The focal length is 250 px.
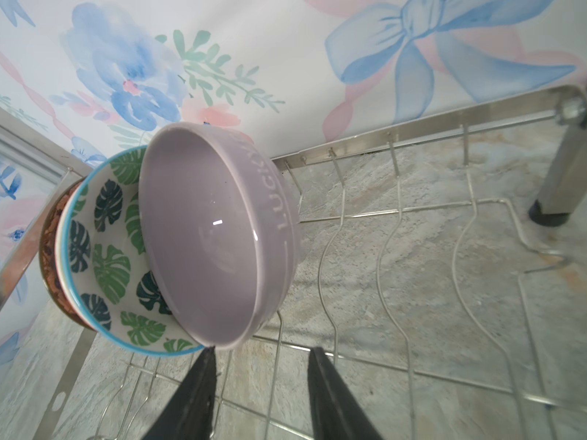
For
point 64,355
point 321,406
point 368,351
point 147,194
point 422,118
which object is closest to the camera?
point 321,406

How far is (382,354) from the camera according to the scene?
0.555ft

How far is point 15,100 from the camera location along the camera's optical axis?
1.084ft

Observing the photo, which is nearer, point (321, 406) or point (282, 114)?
point (321, 406)

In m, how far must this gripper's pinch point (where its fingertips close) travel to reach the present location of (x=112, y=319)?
0.083

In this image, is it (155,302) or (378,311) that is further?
(378,311)

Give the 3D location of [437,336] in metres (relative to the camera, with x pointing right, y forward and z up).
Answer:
(0.086, 0.162, -0.066)

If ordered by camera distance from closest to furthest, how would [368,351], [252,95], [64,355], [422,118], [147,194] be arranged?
[147,194]
[368,351]
[422,118]
[252,95]
[64,355]

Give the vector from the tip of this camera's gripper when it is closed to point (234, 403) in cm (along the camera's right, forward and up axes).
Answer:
(-3.3, 9.7, -8.6)

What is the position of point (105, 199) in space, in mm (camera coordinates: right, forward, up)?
(-108, 128, 11)

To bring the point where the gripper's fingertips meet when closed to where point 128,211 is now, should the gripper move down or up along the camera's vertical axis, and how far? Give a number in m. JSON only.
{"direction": "up", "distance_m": 0.056}

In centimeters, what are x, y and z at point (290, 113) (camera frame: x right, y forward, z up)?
(-0.6, 27.9, 11.3)

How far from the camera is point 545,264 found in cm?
15.9

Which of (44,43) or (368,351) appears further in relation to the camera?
(44,43)

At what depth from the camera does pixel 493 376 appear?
146mm

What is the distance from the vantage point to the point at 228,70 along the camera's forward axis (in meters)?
0.247

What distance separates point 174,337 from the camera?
0.448 feet

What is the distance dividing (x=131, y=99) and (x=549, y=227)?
1.353ft

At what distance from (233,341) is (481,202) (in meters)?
0.183

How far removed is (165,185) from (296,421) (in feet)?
0.564

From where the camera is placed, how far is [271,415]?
178mm

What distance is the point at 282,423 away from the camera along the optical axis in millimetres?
169

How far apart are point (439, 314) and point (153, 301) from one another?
18.0cm

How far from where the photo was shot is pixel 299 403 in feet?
0.571

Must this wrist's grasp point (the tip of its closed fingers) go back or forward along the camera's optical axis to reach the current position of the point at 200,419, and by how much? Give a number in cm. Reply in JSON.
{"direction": "back", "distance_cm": 2.5}

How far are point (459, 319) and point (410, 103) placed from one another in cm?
18.1

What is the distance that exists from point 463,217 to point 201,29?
26.1 cm
